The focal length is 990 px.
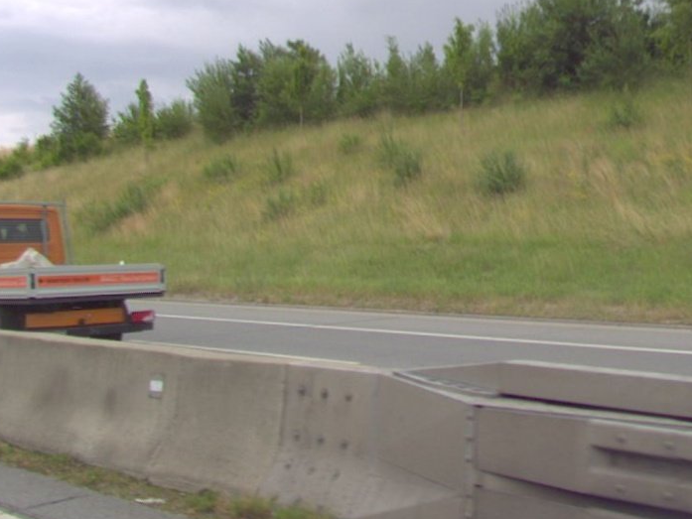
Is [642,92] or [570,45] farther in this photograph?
[570,45]

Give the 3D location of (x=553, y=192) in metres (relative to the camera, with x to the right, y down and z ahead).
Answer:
(6.31, -1.99, 29.49)

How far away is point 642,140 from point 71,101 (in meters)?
46.0

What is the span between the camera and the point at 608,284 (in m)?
22.5

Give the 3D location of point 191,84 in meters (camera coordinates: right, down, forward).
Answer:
(-8.57, -9.65, 57.80)

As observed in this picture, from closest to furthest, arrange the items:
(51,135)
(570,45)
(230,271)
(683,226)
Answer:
(230,271), (683,226), (570,45), (51,135)

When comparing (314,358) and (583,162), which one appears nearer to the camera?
(314,358)

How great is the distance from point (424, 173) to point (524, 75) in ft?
28.5

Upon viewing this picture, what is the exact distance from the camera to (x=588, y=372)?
12233 mm

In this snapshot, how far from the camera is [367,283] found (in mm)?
28061

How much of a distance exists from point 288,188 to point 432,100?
30.9 ft

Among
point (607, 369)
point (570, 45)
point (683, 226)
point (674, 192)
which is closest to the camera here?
point (607, 369)

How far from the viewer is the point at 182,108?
2497 inches

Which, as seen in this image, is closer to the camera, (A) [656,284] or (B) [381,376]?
(B) [381,376]

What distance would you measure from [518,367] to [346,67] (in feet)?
128

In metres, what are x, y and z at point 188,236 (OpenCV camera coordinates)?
(-2.20, -0.33, 14.69)

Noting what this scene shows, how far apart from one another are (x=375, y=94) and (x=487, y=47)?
683 cm

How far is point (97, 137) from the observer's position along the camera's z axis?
6627 centimetres

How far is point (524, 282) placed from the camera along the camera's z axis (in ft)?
80.2

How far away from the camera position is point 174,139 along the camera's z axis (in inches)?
2467

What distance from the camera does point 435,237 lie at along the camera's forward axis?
29.2 m

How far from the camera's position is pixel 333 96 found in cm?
5306

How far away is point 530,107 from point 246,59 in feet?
73.3
